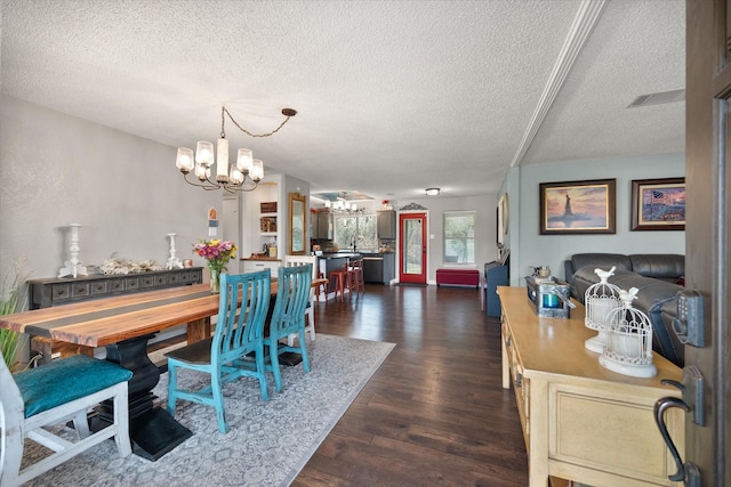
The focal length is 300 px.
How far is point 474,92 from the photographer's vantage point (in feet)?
7.98

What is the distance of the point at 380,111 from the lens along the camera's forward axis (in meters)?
2.78

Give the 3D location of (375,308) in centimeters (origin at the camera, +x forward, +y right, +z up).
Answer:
(536, 17, -115)

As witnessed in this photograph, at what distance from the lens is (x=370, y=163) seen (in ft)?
15.2

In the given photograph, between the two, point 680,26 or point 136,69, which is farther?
point 136,69

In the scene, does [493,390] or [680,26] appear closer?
[680,26]

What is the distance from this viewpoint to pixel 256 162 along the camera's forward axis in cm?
278

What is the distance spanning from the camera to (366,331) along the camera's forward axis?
399 centimetres

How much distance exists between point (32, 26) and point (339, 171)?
12.2ft

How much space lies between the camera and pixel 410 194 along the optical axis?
7742 millimetres

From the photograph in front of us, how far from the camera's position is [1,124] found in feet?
8.13

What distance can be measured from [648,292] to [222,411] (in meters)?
2.33

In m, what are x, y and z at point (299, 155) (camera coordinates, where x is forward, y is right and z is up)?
(4.20, -0.91, 1.22)

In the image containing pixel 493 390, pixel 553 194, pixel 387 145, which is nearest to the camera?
pixel 493 390

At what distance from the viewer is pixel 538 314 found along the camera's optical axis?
1.70 meters

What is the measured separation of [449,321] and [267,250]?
373cm

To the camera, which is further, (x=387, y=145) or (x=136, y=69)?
(x=387, y=145)

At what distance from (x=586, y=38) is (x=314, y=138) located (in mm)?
2568

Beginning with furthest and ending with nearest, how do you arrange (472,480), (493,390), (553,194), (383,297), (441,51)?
(383,297) → (553,194) → (493,390) → (441,51) → (472,480)

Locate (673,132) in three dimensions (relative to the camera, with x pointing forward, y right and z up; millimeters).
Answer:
(3439, 3498, 1259)

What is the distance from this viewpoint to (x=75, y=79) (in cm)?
224

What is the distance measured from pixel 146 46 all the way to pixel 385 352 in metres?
3.14

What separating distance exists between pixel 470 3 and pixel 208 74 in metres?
1.77
